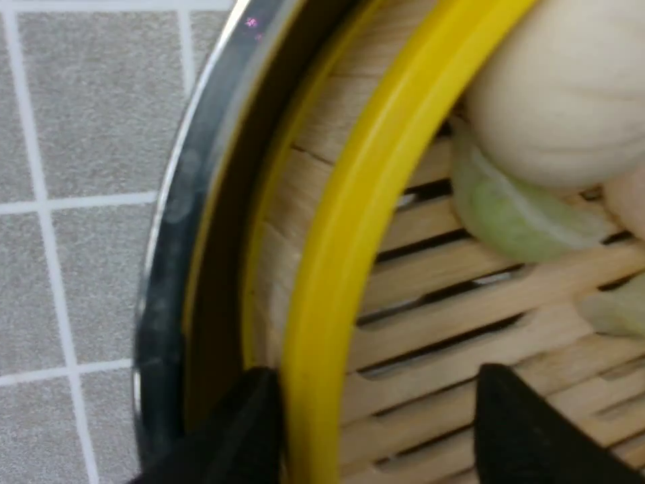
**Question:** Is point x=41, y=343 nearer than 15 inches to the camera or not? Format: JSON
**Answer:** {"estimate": true}

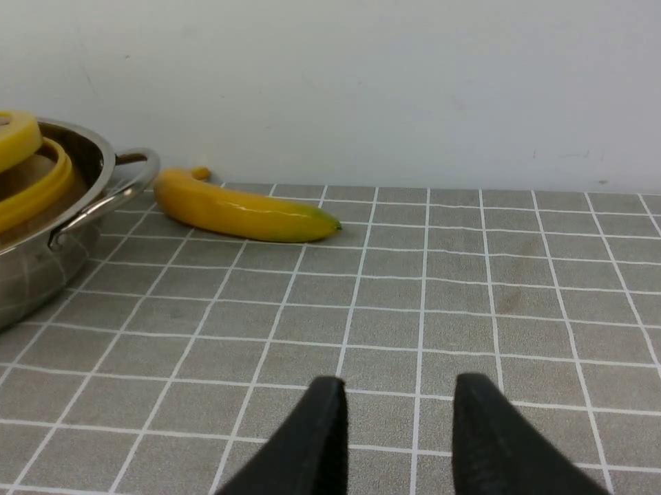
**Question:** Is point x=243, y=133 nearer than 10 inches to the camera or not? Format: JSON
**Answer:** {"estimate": false}

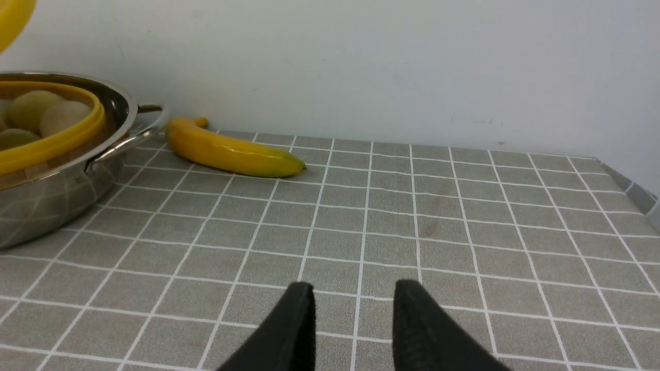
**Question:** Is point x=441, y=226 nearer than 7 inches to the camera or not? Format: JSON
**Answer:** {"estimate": false}

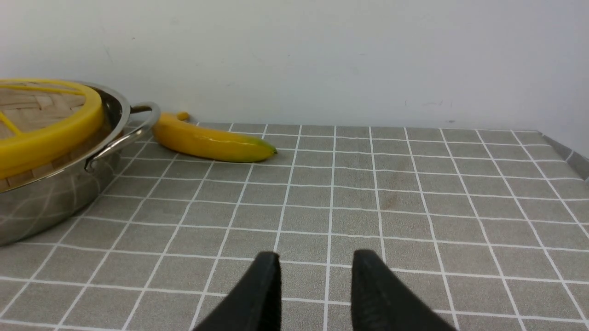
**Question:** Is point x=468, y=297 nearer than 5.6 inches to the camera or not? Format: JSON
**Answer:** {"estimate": false}

